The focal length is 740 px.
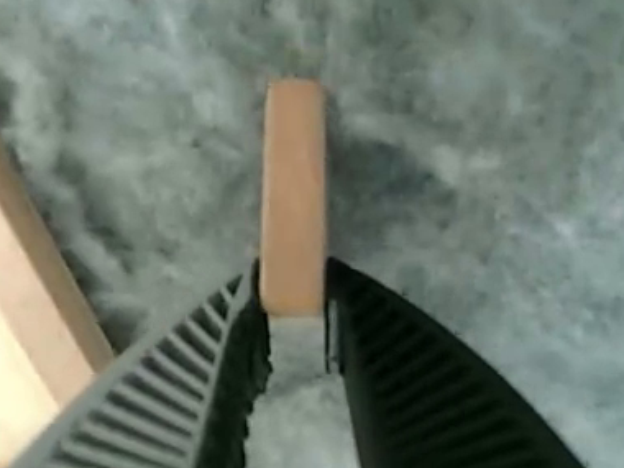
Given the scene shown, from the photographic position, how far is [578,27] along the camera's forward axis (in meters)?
0.11

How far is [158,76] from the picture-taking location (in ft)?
0.38

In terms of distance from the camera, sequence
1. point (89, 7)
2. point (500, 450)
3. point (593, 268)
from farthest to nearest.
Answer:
1. point (593, 268)
2. point (89, 7)
3. point (500, 450)

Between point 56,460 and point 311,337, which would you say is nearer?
point 56,460

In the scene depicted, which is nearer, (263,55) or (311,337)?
(263,55)

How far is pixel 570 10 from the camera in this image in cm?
10.8

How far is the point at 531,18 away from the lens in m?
0.11

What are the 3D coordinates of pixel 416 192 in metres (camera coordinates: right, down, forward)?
(0.018, -0.007, 0.125)

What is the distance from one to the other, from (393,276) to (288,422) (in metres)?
0.04

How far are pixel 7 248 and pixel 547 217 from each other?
0.09m

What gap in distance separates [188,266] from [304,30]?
0.05m

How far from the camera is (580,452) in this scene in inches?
6.19

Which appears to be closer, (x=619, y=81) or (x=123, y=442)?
(x=123, y=442)

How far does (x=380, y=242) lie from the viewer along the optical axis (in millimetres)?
130

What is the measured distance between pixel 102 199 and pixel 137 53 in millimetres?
27

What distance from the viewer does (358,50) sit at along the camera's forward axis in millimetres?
112

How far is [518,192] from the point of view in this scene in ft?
0.41

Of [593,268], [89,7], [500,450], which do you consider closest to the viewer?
[500,450]

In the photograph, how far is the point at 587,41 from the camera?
0.364 feet

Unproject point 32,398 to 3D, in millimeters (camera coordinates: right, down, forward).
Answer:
(-53, 31, 147)

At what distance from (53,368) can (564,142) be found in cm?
9.6

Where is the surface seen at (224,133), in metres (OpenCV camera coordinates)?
(-0.014, -0.016, 0.119)

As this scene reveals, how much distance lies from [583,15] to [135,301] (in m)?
0.09
